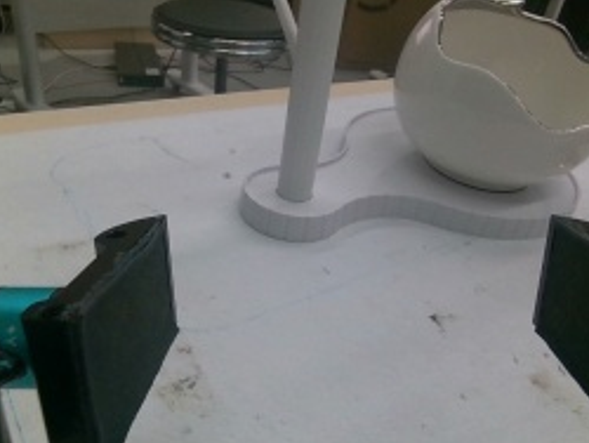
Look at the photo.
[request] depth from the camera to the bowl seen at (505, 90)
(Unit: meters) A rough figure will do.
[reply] 0.27m.
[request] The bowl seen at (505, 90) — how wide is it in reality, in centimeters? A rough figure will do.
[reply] 13cm.
